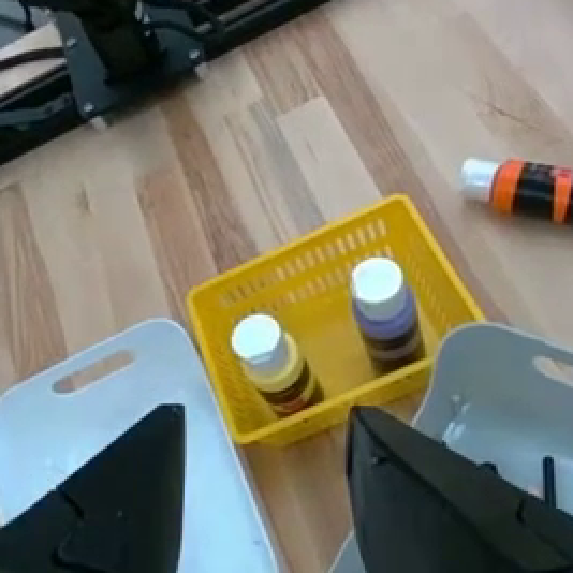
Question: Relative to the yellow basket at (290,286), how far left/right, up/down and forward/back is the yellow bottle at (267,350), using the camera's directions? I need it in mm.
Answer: 25 to the left; 38 down; 104 back

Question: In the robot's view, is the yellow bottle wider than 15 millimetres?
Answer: yes

